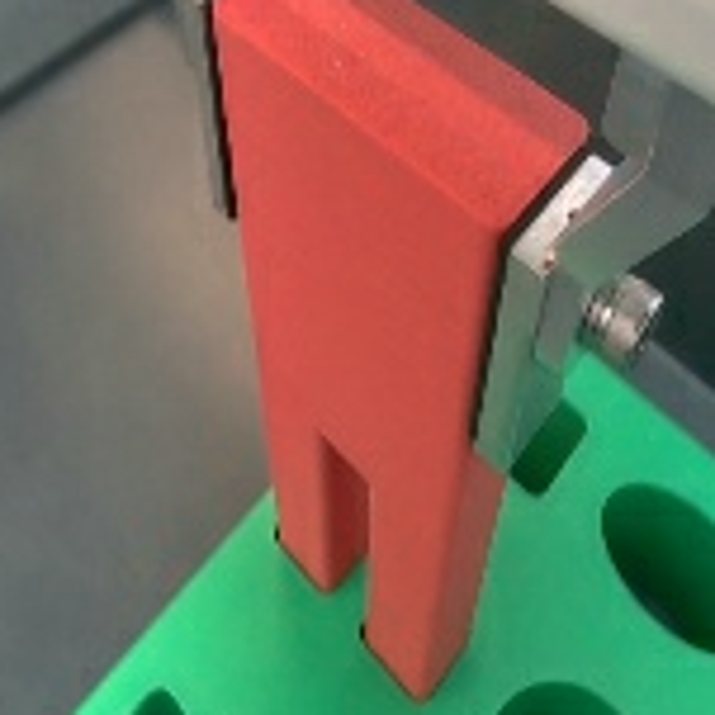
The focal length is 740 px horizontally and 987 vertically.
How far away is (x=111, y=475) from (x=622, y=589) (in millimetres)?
202

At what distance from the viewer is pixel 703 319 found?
1.076 ft

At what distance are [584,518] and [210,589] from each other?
0.408ft

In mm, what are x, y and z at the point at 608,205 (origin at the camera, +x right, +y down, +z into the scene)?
(32, -14, 97)

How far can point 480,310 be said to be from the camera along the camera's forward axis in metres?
0.113

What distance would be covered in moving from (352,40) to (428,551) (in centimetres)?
8.2

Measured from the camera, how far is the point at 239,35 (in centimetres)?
12.6

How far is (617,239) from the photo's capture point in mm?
98

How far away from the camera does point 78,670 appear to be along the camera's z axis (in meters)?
0.265

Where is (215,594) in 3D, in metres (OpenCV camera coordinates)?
(-0.045, 0.056, 0.229)

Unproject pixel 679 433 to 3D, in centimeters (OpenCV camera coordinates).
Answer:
(11.4, 2.1, 26.4)

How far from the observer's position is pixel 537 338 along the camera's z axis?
0.362ft

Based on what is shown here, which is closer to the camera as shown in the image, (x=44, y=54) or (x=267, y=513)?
(x=267, y=513)

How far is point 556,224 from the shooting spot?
10.6 centimetres

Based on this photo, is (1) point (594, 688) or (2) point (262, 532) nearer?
(1) point (594, 688)

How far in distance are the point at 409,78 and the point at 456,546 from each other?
3.05 inches

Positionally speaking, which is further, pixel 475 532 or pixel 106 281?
pixel 106 281

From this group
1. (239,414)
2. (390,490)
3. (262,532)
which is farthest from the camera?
(239,414)

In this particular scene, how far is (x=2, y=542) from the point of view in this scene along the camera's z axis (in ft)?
0.948

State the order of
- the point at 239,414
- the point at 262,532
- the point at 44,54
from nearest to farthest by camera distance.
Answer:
the point at 262,532, the point at 239,414, the point at 44,54

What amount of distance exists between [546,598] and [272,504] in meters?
0.092

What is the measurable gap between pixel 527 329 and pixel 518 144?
0.020 m

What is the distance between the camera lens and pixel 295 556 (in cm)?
23.2
